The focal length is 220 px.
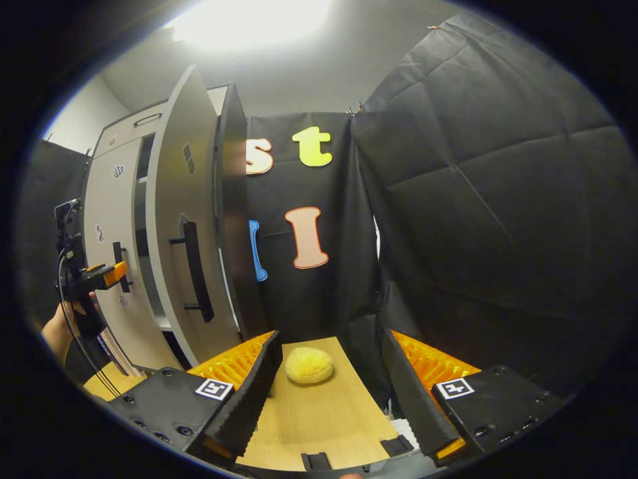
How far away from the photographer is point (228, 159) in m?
0.489

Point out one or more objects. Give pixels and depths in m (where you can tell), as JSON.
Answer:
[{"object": "black cloth wall", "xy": [491, 199], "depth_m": 0.329}, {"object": "wooden floor", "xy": [318, 426]}]

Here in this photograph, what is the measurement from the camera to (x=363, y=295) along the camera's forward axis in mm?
993

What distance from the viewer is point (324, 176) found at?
103.7cm

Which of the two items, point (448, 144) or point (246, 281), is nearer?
point (448, 144)

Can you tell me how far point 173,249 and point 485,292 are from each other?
1.992 feet

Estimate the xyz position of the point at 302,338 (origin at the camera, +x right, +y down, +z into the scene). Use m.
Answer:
(-0.089, 0.564, 0.965)

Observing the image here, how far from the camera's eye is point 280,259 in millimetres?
971

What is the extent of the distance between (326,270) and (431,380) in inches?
37.13

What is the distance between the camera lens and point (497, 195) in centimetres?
31.1

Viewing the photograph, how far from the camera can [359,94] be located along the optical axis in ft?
3.552

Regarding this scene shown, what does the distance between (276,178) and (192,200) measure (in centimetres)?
74.2

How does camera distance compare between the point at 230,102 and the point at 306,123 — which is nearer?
the point at 230,102

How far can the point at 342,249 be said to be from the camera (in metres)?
1.031

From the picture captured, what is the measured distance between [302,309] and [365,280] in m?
0.344

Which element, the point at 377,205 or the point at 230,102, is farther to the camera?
the point at 377,205

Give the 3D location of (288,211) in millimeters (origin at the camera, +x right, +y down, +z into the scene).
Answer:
(-144, -151, 993)

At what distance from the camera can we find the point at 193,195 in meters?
0.305
